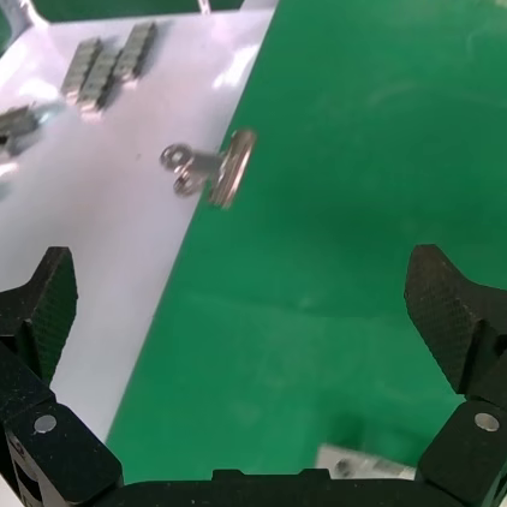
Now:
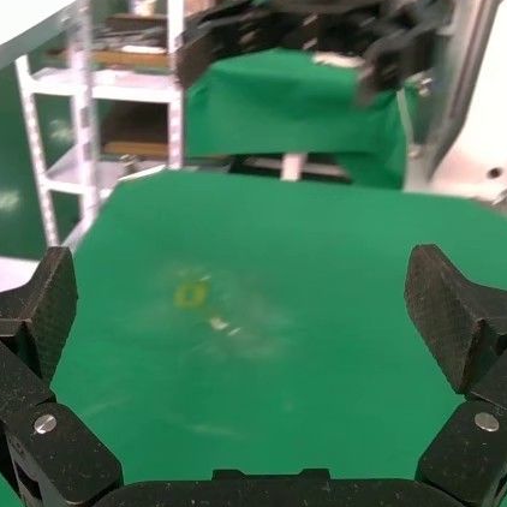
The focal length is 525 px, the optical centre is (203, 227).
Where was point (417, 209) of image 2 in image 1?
out of view
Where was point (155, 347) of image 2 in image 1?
[428, 36]
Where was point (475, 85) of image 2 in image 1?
out of view
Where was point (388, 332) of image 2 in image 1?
out of view
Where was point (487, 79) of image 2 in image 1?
out of view
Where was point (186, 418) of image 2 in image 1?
[495, 97]
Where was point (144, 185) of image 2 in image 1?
out of view
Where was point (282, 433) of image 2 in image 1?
out of view
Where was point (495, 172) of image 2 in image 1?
out of view
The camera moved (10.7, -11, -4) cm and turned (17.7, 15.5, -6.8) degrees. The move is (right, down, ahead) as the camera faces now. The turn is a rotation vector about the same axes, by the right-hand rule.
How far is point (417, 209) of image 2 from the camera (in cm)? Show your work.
In image 1: out of view, so can't triangulate
Estimated depth ≈ 69.9 cm
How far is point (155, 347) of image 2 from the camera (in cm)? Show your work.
In image 1: (428, 36)
Lens distortion: small
Without the rotation = (428, 36) rotated by (-17.7, -15.5, 6.8) degrees = (275, 230)
Shift in x = 275 − 155 = 120 px
Pixels from centre = 275 − 203 = 72 px
Depth = (focal length × move right − pixels from centre × move ahead) ÷ shift = (525 × 10.7 − 72 × (-4)) ÷ 120 = (5617.5 − (-288)) ÷ 120 = 5905.5 ÷ 120 = 49.2 cm
